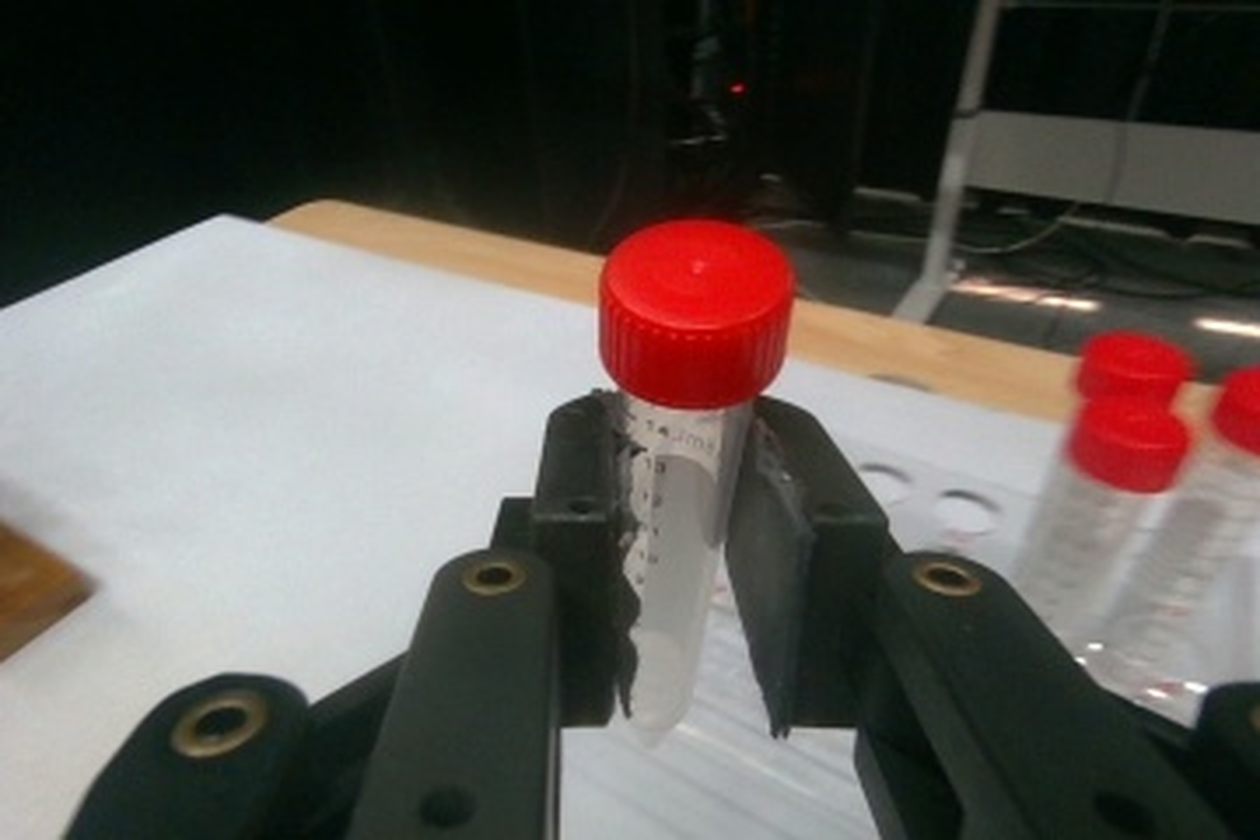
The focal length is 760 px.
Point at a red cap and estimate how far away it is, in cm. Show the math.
Position in the image: (698, 274)
Endpoints: (603, 315), (789, 315)
Span in the image = 789 - 603 = 186 px
Real span: about 1.7 cm
Depth = focal length * real span / span in the image = 760 * 1.7 / 186 = 6.9 cm
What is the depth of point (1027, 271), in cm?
172.6
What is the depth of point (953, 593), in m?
0.065
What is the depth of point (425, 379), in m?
0.412
